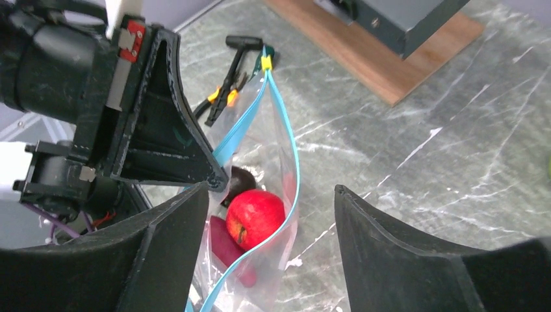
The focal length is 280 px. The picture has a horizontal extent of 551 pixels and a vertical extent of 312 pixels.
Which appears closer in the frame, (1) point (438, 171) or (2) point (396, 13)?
(2) point (396, 13)

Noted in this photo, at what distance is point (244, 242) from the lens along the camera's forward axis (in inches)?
13.79

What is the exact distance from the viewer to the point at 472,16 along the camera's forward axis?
0.506 metres

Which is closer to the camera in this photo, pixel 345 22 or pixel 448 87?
pixel 448 87

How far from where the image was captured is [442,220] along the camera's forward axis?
386 millimetres

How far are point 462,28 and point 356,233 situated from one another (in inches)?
21.51

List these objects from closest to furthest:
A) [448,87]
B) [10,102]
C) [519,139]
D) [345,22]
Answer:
1. [10,102]
2. [519,139]
3. [448,87]
4. [345,22]

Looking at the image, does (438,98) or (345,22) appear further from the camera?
(345,22)

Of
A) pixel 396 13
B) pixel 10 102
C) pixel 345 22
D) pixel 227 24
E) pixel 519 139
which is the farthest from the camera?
pixel 227 24

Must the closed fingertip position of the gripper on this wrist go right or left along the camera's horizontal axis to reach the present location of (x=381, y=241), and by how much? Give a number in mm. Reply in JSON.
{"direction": "right", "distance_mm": 34}

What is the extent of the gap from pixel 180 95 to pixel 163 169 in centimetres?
5.8

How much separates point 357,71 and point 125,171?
1.346 feet

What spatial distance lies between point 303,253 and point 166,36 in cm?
33.0

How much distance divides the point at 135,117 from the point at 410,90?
1.385ft

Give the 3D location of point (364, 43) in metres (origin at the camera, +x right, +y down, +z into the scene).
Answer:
(0.150, -0.200, 0.503)

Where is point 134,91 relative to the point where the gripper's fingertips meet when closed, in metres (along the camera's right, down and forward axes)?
(-0.080, -0.056, 0.016)

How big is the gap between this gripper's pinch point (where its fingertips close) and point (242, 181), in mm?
254

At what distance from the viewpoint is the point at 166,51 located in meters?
0.165

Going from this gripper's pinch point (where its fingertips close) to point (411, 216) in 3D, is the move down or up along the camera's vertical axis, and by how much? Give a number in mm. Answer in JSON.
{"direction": "down", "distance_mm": 68}

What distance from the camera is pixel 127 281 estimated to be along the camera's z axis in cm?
7.1

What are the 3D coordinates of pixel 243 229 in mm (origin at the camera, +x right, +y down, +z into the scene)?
(-45, 91, 344)

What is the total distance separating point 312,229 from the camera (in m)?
0.408

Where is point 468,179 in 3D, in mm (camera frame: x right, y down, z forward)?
(270, 36, 401)

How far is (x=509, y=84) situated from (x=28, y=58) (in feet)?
1.927

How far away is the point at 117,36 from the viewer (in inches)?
5.81

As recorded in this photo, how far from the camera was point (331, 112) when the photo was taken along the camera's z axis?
0.474m

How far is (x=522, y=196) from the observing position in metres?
0.382
